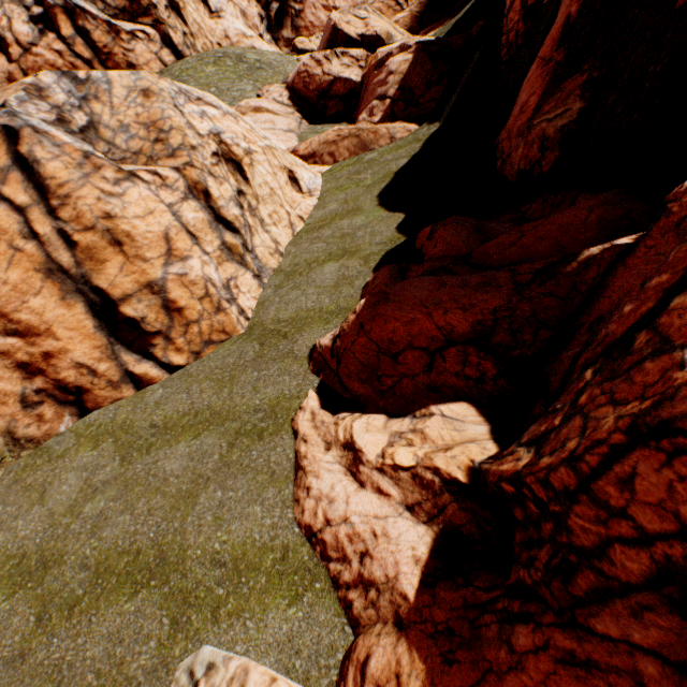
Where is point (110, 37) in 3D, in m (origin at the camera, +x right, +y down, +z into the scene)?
(-25.47, -33.43, 37.47)

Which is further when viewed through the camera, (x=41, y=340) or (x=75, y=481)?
(x=41, y=340)

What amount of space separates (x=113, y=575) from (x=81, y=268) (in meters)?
7.42

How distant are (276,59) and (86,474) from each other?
5313 cm

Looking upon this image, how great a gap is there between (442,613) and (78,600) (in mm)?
6464

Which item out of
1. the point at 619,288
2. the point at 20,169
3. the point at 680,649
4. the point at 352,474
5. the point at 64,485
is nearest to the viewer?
the point at 680,649

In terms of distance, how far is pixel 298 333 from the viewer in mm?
9422

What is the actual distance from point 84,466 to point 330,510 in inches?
265

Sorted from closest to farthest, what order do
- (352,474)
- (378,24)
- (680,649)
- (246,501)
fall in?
(680,649) < (352,474) < (246,501) < (378,24)

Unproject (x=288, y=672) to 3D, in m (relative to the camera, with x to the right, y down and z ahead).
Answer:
(-0.74, 4.41, 4.61)

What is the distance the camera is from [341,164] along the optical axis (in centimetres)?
1867

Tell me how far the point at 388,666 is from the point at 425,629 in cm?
61

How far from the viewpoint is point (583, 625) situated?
114 inches

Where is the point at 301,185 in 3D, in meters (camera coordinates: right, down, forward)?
(-2.06, -7.68, 16.66)

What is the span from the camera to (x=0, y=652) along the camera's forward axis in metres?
5.98

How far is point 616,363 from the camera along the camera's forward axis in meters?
3.51

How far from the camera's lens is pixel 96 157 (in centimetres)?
934

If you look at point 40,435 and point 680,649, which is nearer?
point 680,649

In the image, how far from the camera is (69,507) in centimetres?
769

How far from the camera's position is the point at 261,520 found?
6109 millimetres

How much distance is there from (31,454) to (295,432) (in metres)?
7.64

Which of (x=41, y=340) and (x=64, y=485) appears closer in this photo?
(x=64, y=485)

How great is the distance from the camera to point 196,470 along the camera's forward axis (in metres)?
7.32
